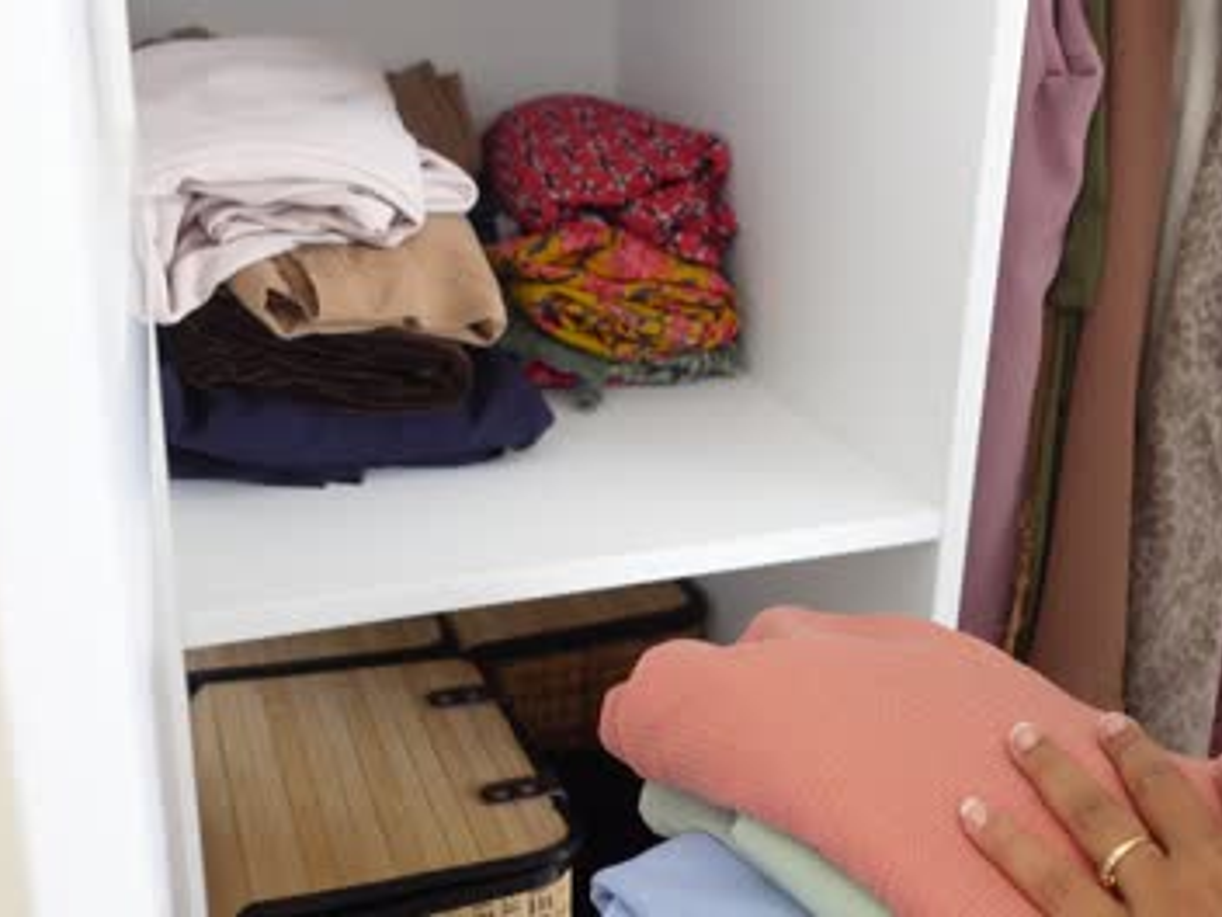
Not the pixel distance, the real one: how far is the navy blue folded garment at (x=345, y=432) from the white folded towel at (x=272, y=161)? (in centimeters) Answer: about 20.7 centimeters
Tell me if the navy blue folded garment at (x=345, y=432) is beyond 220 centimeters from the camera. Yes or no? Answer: no
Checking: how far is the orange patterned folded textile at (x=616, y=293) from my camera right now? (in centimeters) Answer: about 189.8 centimeters
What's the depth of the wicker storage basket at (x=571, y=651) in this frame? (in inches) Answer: about 78.6 inches
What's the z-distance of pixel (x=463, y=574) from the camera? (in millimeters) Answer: about 1589 millimeters
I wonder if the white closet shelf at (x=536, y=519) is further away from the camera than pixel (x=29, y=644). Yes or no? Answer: yes
